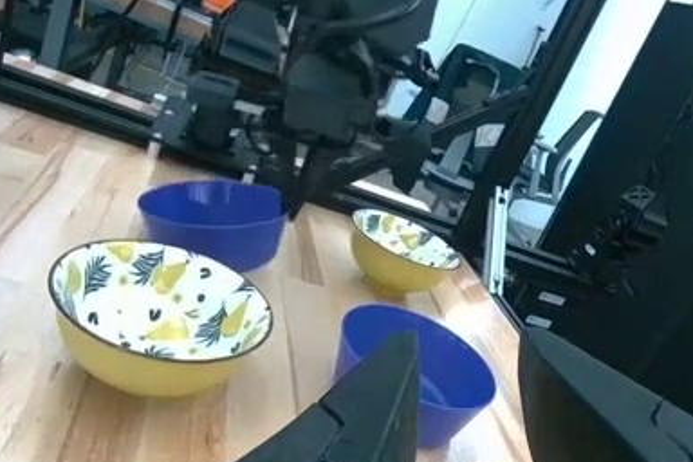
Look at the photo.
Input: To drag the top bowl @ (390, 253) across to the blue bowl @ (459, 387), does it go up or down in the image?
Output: Down.
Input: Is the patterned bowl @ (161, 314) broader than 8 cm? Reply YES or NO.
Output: YES.
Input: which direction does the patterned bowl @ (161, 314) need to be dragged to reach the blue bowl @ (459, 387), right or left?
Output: Right.
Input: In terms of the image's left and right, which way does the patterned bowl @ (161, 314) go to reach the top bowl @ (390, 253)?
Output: Right.
